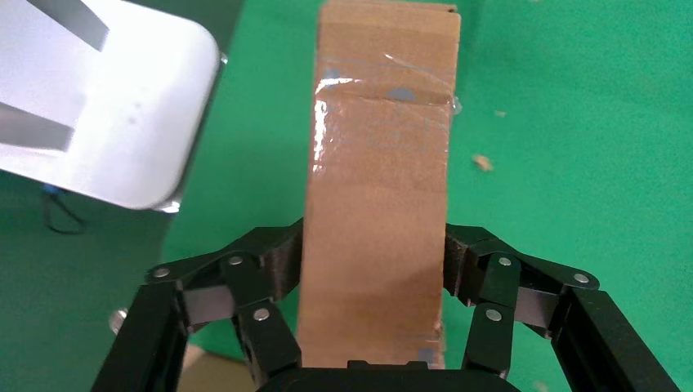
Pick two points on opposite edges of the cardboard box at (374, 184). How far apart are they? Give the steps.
Real size ≈ 4.9 cm
Edges: (308, 181), (445, 188)
Size in pixels = √((445 - 308)² + (188 - 181)²) = 137 px
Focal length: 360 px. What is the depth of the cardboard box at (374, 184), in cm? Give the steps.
Distance from the camera = focal length × real size / size in pixels = 360 × 4.9 / 137 = 12.9 cm
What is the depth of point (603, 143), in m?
0.38
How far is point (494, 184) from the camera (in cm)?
38.4
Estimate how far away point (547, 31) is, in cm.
39.6
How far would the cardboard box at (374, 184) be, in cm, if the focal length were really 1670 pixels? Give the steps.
Distance from the camera = focal length × real size / size in pixels = 1670 × 4.9 / 137 = 59.7 cm
